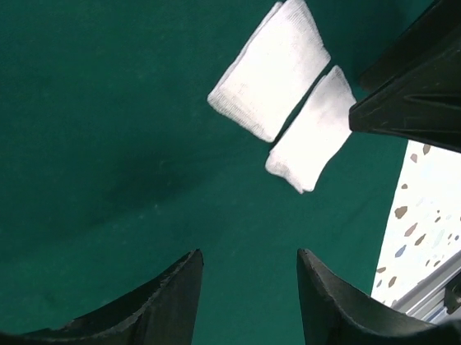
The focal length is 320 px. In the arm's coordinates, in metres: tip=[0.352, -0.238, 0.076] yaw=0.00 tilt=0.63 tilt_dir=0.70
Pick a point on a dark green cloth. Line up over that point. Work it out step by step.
Dark green cloth: at (124, 176)
Going straight down, the gripper lands at: (205, 202)
Offset right in the image ~ -0.042 m
Offset up in the image ~ 0.026 m
Image right, in the arm's axes = (cos(yaw), sin(yaw)) = (cos(0.00), sin(0.00)) = (1.000, 0.000)
Image up, in the arm's axes = (-sin(yaw), cos(yaw)) = (0.000, 1.000)
Move = offset right * image right + offset up * image up = -0.042 * (1.000, 0.000) + 0.026 * (0.000, 1.000) = (-0.042, 0.026) m
Goal = tip + move = (0.352, -0.238) + (-0.042, 0.026) = (0.310, -0.212) m
Length of the move = sqrt((-0.042)**2 + 0.026**2) = 0.049 m
Lined up already (within 0.02 m)? 0.049 >= 0.02, so no
